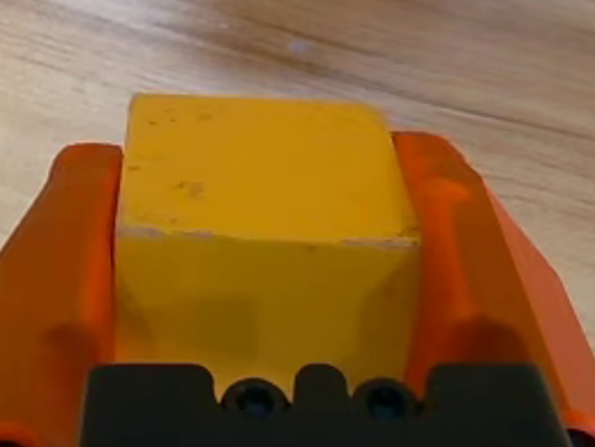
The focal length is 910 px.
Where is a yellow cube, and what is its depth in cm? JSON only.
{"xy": [266, 231], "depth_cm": 11.9}
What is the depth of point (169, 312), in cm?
12.3
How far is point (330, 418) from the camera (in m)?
0.078
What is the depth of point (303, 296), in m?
0.122
